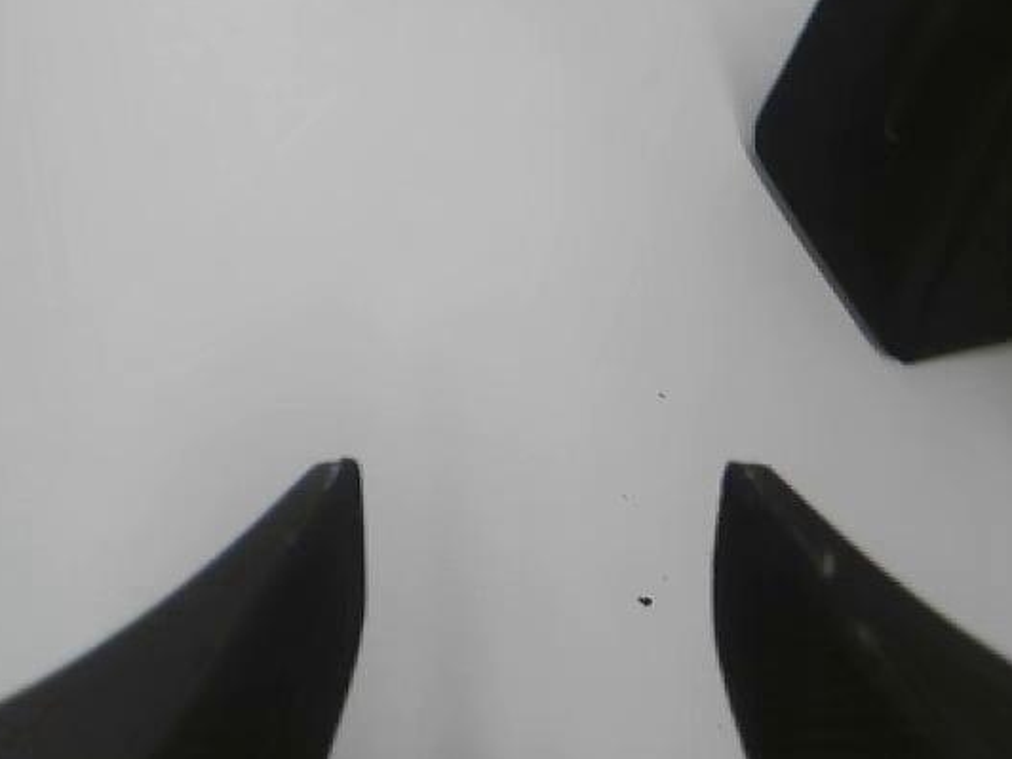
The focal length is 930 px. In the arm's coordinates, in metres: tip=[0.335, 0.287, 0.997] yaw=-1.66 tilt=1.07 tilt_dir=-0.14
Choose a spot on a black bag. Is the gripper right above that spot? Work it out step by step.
Black bag: pixel (950, 122)
Where the gripper would land: below the image
Offset right in the image ≈ 0.174 m
Offset up in the image ≈ 0.235 m
Image right, in the arm's axes = (cos(yaw), sin(yaw)) = (cos(-1.66), sin(-1.66)) = (-0.089, -0.996)
Image up, in the arm's axes = (-sin(yaw), cos(yaw)) = (0.996, -0.089)
Move = offset right × image right + offset up × image up = 0.174 × (-0.089, -0.996) + 0.235 × (0.996, -0.089) = (0.219, -0.194) m
Target = tip + move = (0.335, 0.287) + (0.219, -0.194) = (0.554, 0.093) m
Distance to move = √(0.219² + (-0.194)²) = 0.293 m
Lined up (within 0.02 m)? 0.293 ≥ 0.02, so no
